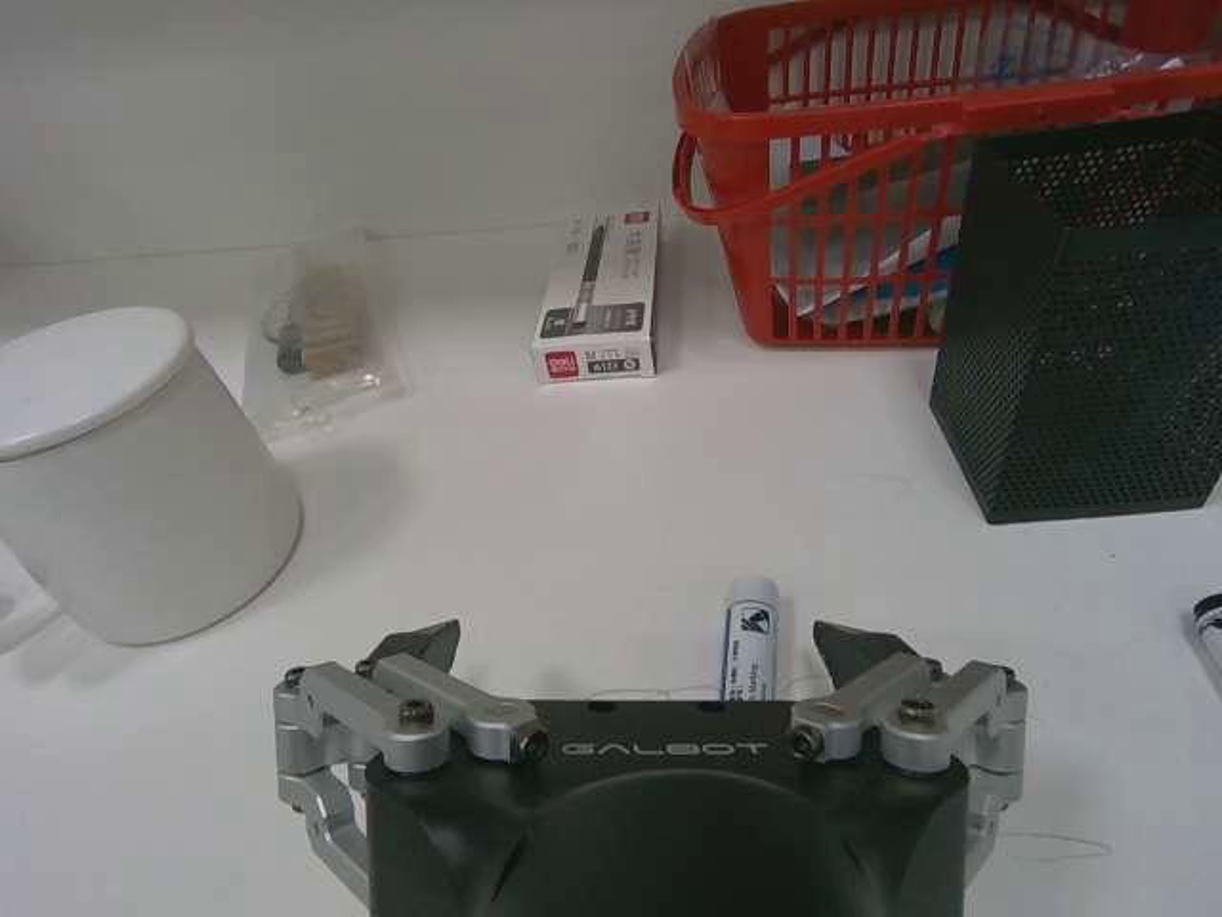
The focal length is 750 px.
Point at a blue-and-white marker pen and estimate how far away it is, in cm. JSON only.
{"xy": [749, 644], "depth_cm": 22.2}
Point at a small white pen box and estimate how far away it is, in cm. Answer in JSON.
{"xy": [602, 298], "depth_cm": 37.6}
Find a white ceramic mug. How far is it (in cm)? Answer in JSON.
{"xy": [125, 469], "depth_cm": 23.7}
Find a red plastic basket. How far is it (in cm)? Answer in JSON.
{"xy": [860, 144], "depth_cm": 27.0}
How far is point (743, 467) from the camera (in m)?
0.303
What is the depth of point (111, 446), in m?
0.232
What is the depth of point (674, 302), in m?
0.407
